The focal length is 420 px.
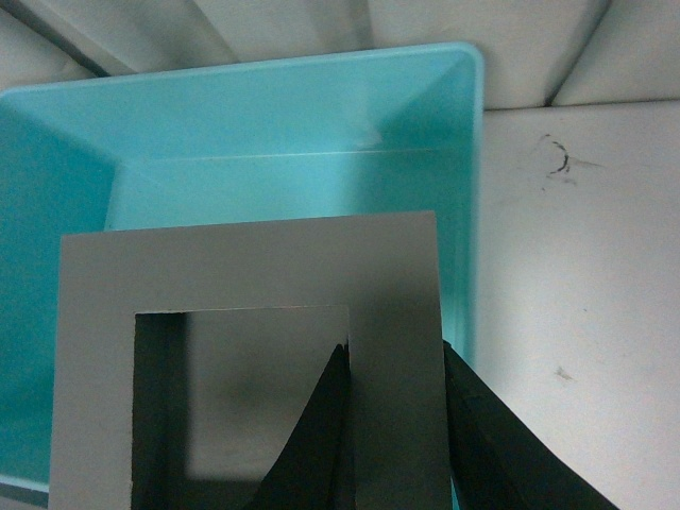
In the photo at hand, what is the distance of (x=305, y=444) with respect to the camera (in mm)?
69

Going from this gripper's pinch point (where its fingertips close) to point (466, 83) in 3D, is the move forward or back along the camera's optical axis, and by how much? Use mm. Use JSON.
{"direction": "forward", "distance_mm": 124}

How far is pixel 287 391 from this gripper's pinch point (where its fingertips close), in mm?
23

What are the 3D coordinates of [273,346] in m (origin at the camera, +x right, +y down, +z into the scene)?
(-0.017, 0.021, 0.105)

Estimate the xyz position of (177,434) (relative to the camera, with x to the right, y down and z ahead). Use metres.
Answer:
(-0.040, 0.043, 0.104)

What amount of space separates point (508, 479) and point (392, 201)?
261mm

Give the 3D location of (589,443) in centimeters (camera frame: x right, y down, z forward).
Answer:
(15.2, 11.2, 25.6)

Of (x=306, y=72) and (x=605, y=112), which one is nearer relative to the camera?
(x=306, y=72)

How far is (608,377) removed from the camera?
26.0 centimetres

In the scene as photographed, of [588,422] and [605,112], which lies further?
[605,112]

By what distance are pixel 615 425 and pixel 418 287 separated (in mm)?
244

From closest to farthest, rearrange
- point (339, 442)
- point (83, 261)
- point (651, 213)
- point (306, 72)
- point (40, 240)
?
point (339, 442), point (83, 261), point (306, 72), point (651, 213), point (40, 240)

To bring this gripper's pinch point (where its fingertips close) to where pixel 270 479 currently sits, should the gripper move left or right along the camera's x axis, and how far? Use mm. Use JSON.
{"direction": "left", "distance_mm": 18}

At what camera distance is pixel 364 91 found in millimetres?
252

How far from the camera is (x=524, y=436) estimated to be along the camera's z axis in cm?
6.9

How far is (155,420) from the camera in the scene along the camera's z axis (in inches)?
3.89

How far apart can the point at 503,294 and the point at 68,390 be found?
0.255m

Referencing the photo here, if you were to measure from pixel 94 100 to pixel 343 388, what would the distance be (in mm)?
299

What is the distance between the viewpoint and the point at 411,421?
0.280 ft

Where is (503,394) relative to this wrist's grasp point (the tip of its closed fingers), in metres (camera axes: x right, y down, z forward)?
(0.097, 0.065, 0.172)

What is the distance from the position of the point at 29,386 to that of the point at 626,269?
0.424 meters

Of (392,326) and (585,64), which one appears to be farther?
(585,64)

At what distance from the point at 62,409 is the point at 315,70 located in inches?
8.10

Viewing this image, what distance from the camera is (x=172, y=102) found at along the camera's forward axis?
11.09 inches

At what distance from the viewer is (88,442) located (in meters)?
0.091

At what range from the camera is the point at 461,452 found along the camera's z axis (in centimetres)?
8.0

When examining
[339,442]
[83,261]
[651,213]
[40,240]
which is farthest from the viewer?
[40,240]
